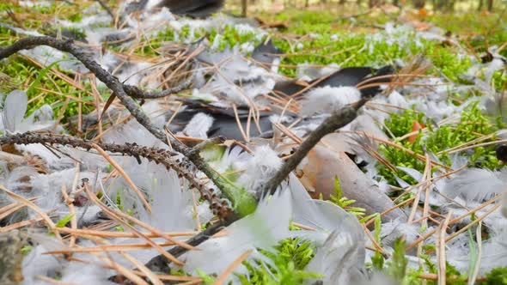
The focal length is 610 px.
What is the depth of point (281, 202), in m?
0.247
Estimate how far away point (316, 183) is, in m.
0.320
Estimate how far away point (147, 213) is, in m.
0.272
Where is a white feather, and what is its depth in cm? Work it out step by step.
Location: (328, 100)
Opposite edges: (301, 107), (359, 92)
Size in the image = sqrt((359 - 301)^2 + (107 - 92)^2) = 60 px
Actual size: about 4.5 cm
Depth = focal length * actual size / size in the image = 610 * 4.5 / 60 = 45.8 cm
